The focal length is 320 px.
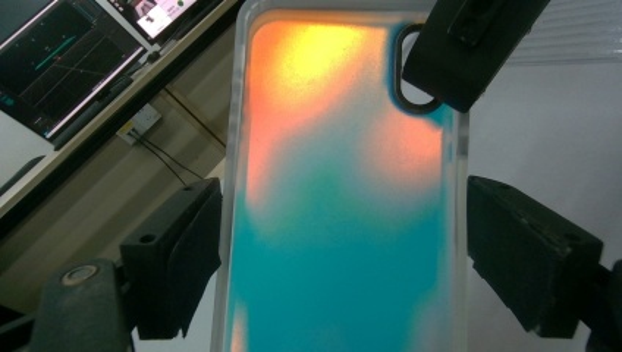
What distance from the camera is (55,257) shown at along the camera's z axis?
3.955 ft

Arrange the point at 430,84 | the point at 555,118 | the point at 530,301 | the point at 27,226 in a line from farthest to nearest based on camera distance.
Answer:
the point at 27,226, the point at 555,118, the point at 430,84, the point at 530,301

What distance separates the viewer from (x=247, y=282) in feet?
0.279

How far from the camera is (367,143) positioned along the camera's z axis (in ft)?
0.305

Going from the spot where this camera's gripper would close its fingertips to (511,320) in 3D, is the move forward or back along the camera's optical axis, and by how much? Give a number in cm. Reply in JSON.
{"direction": "forward", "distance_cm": 2.3}

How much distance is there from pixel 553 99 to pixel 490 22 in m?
0.157

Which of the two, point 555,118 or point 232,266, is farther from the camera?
point 555,118

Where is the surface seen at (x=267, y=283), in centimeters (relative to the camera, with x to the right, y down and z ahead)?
(-1.2, 2.9, 8.5)

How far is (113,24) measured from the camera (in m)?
1.432

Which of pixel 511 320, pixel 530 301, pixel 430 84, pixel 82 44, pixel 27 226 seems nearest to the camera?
pixel 530 301

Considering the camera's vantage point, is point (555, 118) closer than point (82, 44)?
Yes

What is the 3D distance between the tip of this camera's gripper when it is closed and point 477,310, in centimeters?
9.3

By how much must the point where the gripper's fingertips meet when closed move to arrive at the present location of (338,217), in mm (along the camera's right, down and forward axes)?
(-2, 4, -25)

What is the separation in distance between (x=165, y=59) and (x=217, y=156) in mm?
462

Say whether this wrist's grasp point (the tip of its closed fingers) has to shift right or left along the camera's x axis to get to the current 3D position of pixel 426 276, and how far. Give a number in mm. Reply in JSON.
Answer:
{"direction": "right", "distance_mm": 21}

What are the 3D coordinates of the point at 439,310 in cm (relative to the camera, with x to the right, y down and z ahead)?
(3.3, 3.5, 8.2)

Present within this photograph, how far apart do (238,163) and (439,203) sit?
0.189 ft

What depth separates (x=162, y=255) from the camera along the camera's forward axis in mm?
63

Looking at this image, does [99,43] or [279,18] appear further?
[99,43]

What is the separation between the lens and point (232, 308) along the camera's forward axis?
8.4 centimetres

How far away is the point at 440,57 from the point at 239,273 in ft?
0.252

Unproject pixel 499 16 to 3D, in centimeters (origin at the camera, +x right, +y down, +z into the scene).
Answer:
(4.7, -4.0, 8.0)

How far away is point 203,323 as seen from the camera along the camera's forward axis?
0.806 feet

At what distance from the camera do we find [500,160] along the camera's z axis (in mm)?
190

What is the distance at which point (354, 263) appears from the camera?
0.086 metres

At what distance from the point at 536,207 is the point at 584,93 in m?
0.173
